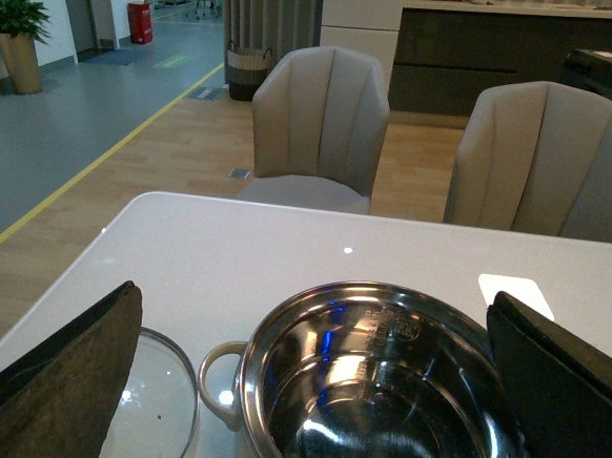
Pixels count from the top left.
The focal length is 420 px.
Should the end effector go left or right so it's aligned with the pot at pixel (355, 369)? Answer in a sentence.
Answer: I'm going with right.
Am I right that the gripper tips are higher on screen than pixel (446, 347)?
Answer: Yes.
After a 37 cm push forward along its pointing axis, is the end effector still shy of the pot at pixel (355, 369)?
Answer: No
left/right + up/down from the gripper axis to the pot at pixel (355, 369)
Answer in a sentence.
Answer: You'd move 7.5 cm right and 28.5 cm down.
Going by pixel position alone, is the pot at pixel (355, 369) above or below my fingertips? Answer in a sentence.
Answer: The pot at pixel (355, 369) appears below the fingertips in the frame.
